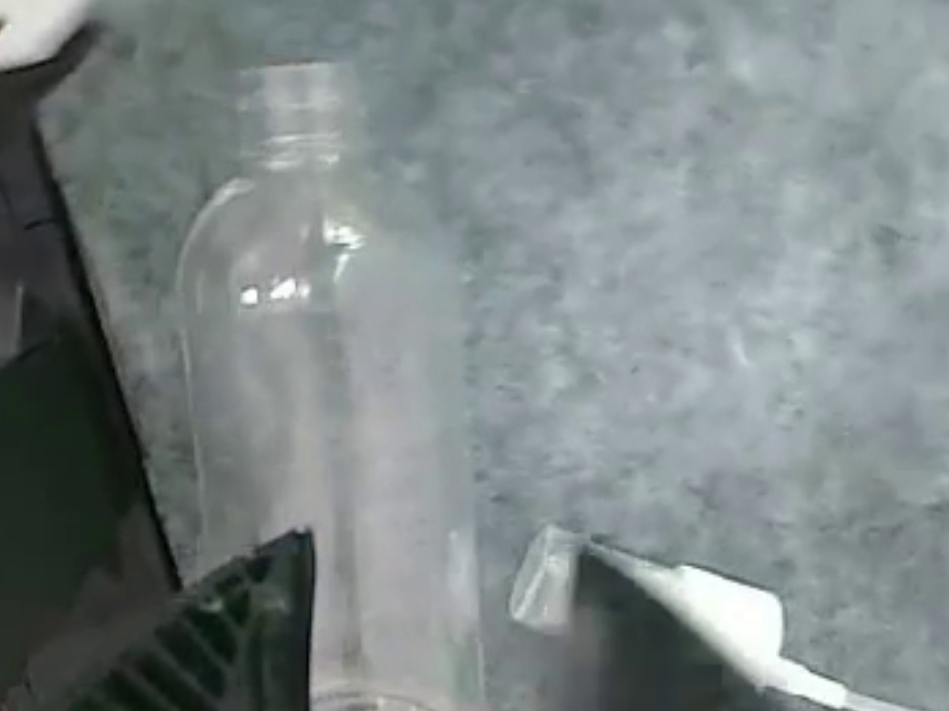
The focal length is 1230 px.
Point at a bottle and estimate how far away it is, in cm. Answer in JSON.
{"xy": [315, 291], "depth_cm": 20.7}
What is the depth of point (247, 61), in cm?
19.9
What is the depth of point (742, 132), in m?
0.202
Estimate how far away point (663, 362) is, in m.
0.210
